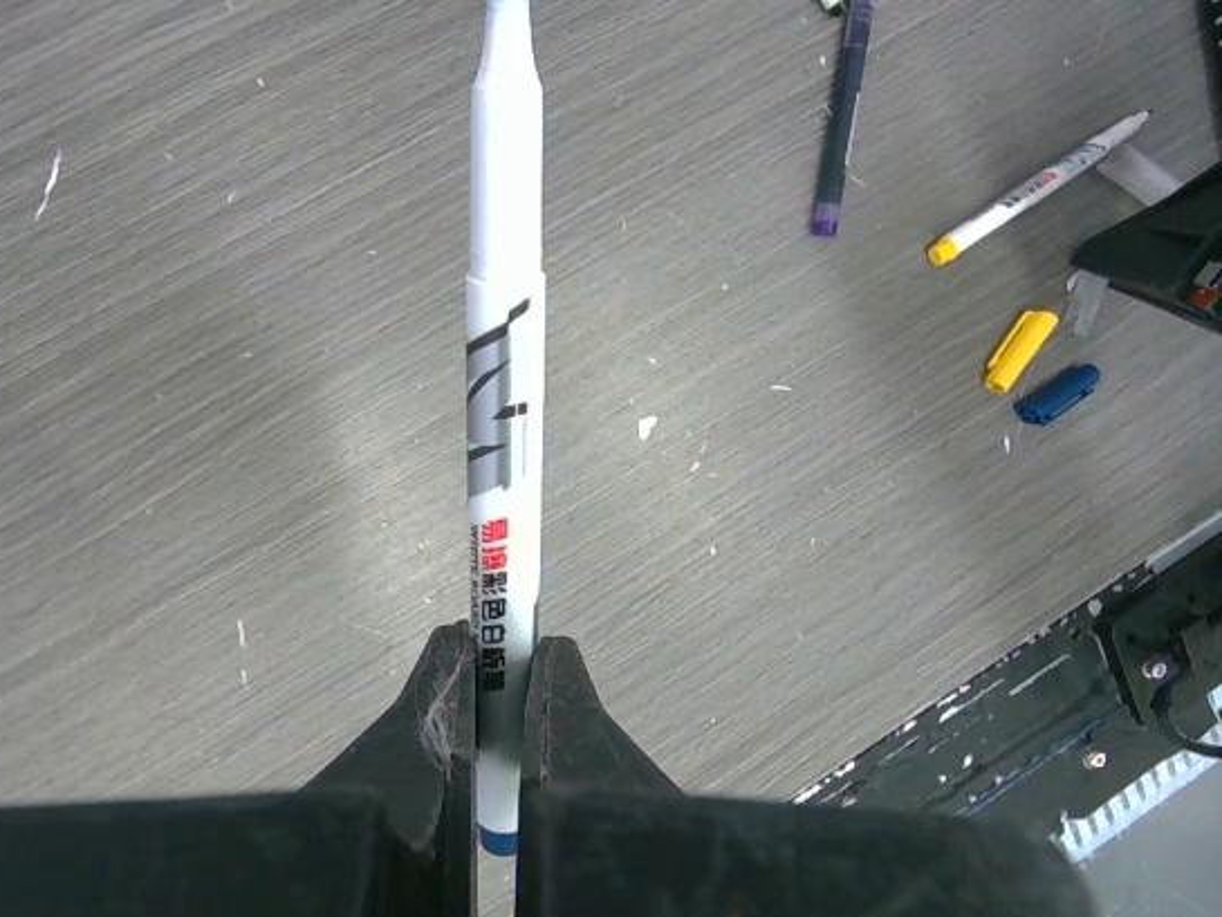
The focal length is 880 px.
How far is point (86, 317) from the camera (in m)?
0.313
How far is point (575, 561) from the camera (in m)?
0.370
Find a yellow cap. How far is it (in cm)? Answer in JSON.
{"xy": [1034, 326], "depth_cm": 39.7}
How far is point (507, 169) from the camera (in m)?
0.099
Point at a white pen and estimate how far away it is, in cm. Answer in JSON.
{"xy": [507, 99], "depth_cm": 9.6}
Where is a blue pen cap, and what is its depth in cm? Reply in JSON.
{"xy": [1050, 402], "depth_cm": 40.5}
